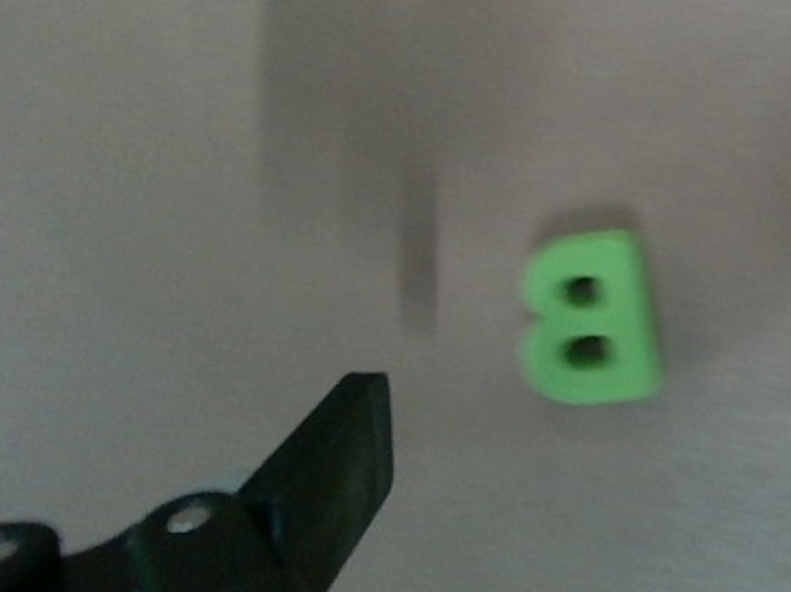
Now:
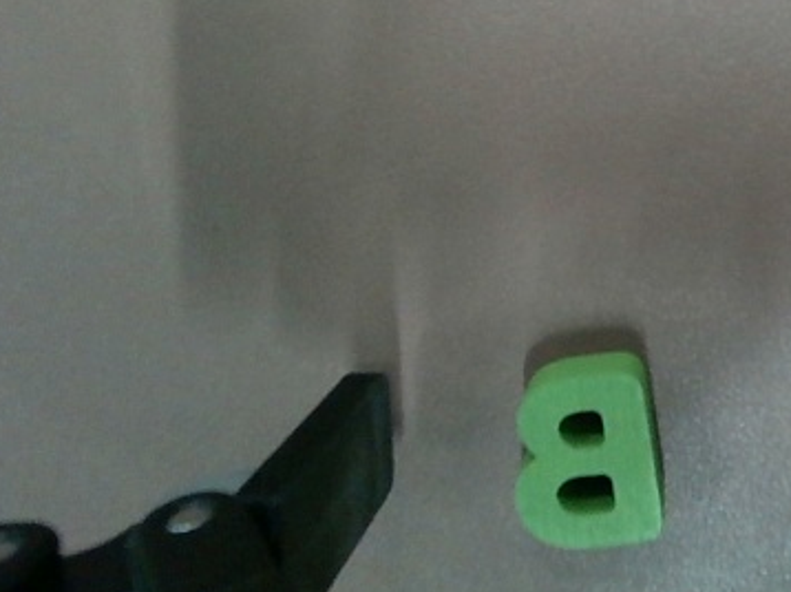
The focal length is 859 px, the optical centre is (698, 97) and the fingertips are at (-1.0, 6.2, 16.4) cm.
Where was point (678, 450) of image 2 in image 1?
[676, 321]
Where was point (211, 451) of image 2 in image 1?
[261, 351]
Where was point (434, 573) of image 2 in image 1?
[447, 433]
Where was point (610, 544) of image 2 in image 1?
[609, 401]
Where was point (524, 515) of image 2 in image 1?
[527, 371]
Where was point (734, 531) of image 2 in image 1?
[728, 399]
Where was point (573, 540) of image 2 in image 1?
[573, 395]
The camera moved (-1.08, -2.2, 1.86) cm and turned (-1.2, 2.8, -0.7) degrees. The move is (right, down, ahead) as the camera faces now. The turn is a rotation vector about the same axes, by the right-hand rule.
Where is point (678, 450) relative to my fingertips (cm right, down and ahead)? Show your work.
Same point in image 1: (676, 321)
Lens distortion: small
With the camera's turn undone = (676, 321) rotated by (1.2, -2.8, 0.7) degrees = (632, 302)
Disparity in y = 302 − 450 = -148 px
Pixels from centre = 302 − 97 = 205 px
Depth = (focal length × move down − pixels from centre × move ahead) / disparity = (859 × (-2.2) − 205 × 1.86) / (-148) = (-1889.8 − 381.3) / (-148) = -2271.1 / (-148) = 15.3 cm
Right of the camera = (x − centre x) × depth / focal length = (678 − 698) × 15.3 / 859 = -0.4 cm
Down from the camera = (y − centre y) × depth / focal length = (450 − 97) × 15.3 / 859 = 6.3 cm
Offset = (right, down, depth) − fingertips = (-0.4, 6.3, 15.3) − (-1.0, 6.2, 16.4) = (0.6, 0.1, -1.1) cm
Between the fingers? yes
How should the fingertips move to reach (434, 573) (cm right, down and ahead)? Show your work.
Same point in image 1: (447, 433)
Lens distortion: small
With the camera's turn undone = (447, 433) rotated by (1.2, -2.8, 0.7) degrees = (399, 414)
Disparity in y = 414 − 573 = -159 px
Pixels from centre = 414 − 97 = 317 px
Depth = (focal length × move down − pixels from centre × move ahead) / disparity = (859 × (-2.2) − 317 × 1.86) / (-159) = (-1889.8 − 589.62) / (-159) = -2479.42 / (-159) = 15.6 cm
Right of the camera = (x − centre x) × depth / focal length = (434 − 698) × 15.6 / 859 = -4.8 cm
Down from the camera = (y − centre y) × depth / focal length = (573 − 97) × 15.6 / 859 = 8.6 cm
Offset = (right, down, depth) − fingertips = (-4.8, 8.6, 15.6) − (-1.0, 6.2, 16.4) = (-3.8, 2.4, -0.8) cm
Between the fingers? no
